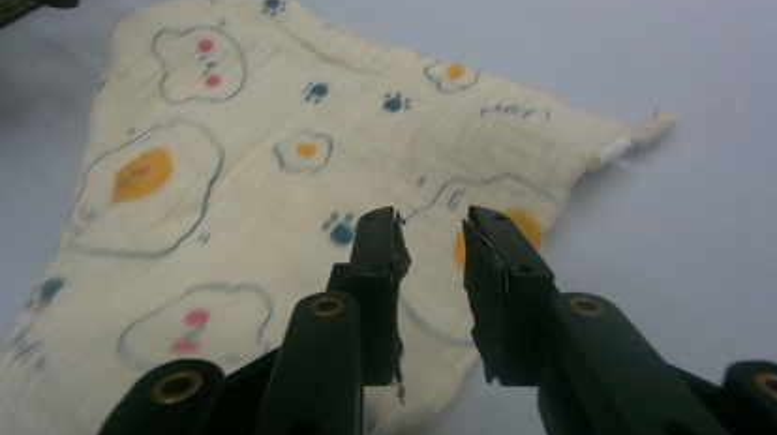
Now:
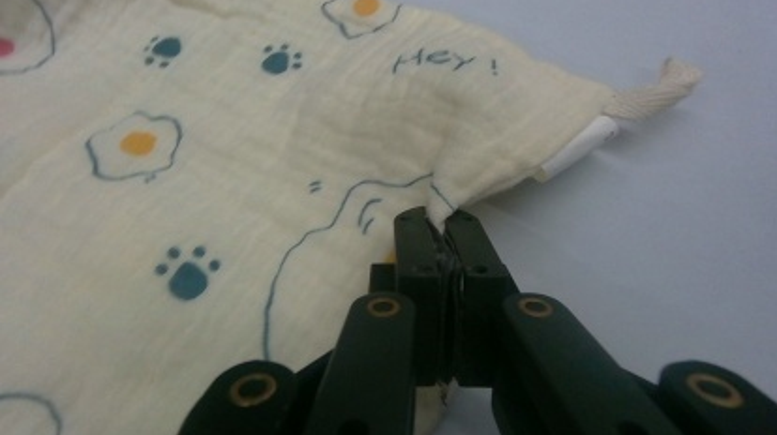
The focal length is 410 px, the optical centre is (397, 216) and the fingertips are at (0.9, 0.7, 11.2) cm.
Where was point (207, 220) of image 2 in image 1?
[352, 199]
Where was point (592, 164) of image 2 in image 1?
[613, 171]
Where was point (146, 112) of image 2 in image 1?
[309, 131]
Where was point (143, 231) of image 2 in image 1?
[314, 203]
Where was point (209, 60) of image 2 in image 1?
[347, 100]
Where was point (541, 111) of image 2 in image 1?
[575, 138]
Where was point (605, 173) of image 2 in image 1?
[622, 177]
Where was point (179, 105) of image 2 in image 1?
[329, 128]
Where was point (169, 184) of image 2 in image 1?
[327, 176]
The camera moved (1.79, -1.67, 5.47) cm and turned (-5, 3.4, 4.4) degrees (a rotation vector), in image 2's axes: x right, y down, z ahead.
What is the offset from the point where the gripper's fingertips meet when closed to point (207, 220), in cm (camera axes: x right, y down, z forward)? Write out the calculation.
Same point in image 1: (352, 199)
Lens distortion: small
Without the rotation = (352, 199) rotated by (5, -3.4, -4.4) degrees = (324, 167)
Disparity in x = 324 - 207 = 117 px
Pixels from centre = 324 - 397 = -73 px
Depth = (focal length × move right - pixels from centre × move ahead) / disparity = (410 × 1.79 - (-73) × 5.47) / 117 = (733.9 - (-399.31)) / 117 = 1133.21 / 117 = 9.7 cm
Right of the camera = (x - centre x) × depth / focal length = (207 - 397) × 9.7 / 410 = -4.5 cm
Down from the camera = (y - centre y) × depth / focal length = (220 - 216) × 9.7 / 410 = 0.1 cm
From the fingertips = (right, down, depth) - fingertips = (-4.5, 0.1, 9.7) - (0.9, 0.7, 11.2) = (-5.4, -0.6, -1.5) cm
Between the fingers? no
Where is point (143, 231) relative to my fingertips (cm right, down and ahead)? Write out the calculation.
Same point in image 1: (314, 203)
Lens distortion: small
Without the rotation = (314, 203) rotated by (5, -3.4, -4.4) degrees = (286, 174)
Disparity in x = 286 - 143 = 143 px
Pixels from centre = 286 - 397 = -111 px
Depth = (focal length × move right - pixels from centre × move ahead) / disparity = (410 × 1.79 - (-111) × 5.47) / 143 = (733.9 - (-607.17)) / 143 = 1341.07 / 143 = 9.4 cm
Right of the camera = (x - centre x) × depth / focal length = (143 - 397) × 9.4 / 410 = -5.8 cm
Down from the camera = (y - centre y) × depth / focal length = (231 - 216) × 9.4 / 410 = 0.3 cm
From the fingertips = (right, down, depth) - fingertips = (-5.8, 0.3, 9.4) - (0.9, 0.7, 11.2) = (-6.7, -0.4, -1.8) cm
Between the fingers? no
